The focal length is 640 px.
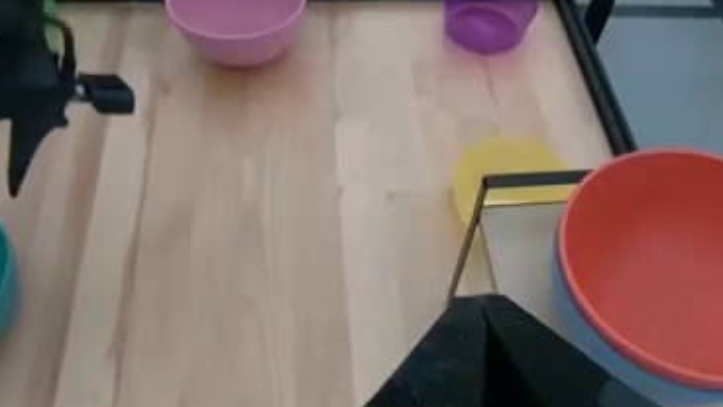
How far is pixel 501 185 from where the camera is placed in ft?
1.422

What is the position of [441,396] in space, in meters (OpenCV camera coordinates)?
(0.009, 0.021, 0.068)

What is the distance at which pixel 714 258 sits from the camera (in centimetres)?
37.3

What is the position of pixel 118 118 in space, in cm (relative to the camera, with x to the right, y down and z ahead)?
(-25.4, -8.8, 69.2)

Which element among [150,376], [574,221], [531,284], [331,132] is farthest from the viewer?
[331,132]

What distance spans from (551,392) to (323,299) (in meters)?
0.511

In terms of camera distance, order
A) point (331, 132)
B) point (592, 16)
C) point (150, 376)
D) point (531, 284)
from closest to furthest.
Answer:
point (531, 284) < point (150, 376) < point (331, 132) < point (592, 16)

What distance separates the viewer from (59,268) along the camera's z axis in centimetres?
58.6

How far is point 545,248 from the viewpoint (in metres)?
0.426

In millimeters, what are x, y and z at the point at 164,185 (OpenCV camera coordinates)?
(-192, -17, 642)

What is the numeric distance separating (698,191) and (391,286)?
0.940 feet

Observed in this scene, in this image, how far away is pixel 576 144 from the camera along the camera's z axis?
0.689m

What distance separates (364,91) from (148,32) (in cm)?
27.0

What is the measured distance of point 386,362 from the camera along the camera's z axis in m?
0.540

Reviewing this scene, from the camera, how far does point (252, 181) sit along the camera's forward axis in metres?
0.647

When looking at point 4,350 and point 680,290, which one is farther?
point 4,350

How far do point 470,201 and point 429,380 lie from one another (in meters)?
0.569

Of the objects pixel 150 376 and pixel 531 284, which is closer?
pixel 531 284

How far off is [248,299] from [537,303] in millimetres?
271

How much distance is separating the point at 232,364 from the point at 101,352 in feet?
0.357

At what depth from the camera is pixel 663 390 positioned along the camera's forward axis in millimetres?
309

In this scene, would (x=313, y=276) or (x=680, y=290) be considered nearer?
(x=680, y=290)

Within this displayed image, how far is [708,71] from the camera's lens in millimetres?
2028
